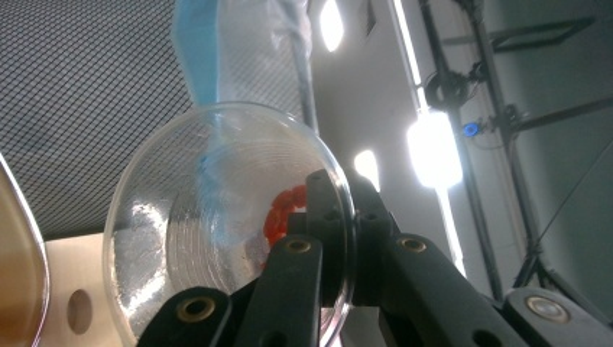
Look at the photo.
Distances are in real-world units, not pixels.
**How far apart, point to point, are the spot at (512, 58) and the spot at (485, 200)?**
about 1.18 m

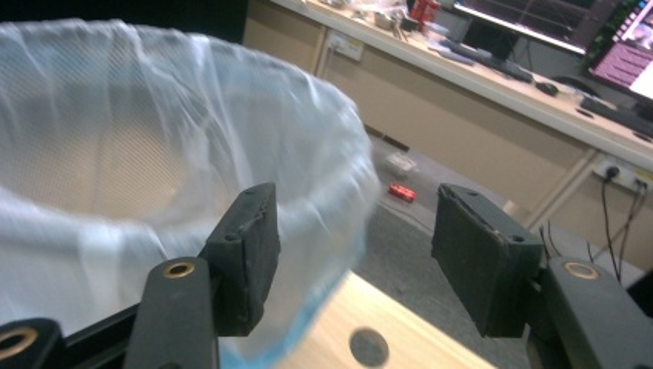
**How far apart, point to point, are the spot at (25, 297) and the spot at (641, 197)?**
about 1.58 m

